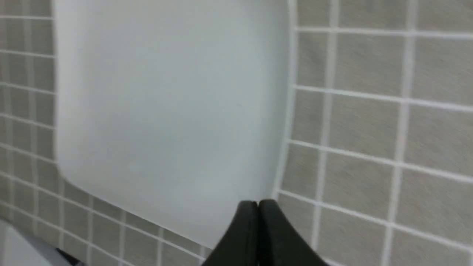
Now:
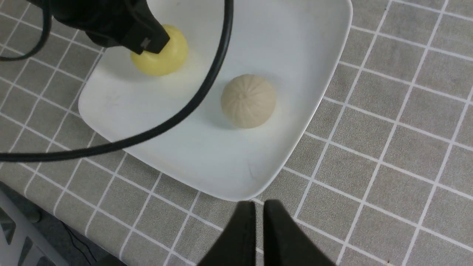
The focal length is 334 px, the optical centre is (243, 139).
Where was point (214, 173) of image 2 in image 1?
[211, 214]
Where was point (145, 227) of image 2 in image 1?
out of view
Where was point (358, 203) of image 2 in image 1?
[385, 227]
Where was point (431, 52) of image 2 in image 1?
out of view
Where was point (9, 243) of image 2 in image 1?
out of view
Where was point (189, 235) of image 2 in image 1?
out of view
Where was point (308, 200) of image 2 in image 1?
[320, 231]
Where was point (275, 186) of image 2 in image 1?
hidden
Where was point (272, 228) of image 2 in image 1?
on the gripper
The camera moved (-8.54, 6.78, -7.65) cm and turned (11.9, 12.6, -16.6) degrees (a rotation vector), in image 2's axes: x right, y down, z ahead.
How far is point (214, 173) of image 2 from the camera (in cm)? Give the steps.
Same point in image 1: (211, 214)
Lens distortion: small
With the camera's turn undone = (211, 214) rotated by (-11.9, -12.6, 16.6) degrees = (95, 272)
Disparity in x = 95 - 214 = -119 px
Pixels from centre = 95 - 243 = -148 px
Depth = (focal length × move right - pixels from centre × move ahead) / disparity = (334 × (-8.54) - (-148) × (-7.65)) / (-119) = (-2852.36 - 1132.2) / (-119) = -3984.56 / (-119) = 33.5 cm
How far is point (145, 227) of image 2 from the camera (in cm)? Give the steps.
Same point in image 1: out of view, so can't triangulate
Depth by eye ≈ 34.4 cm
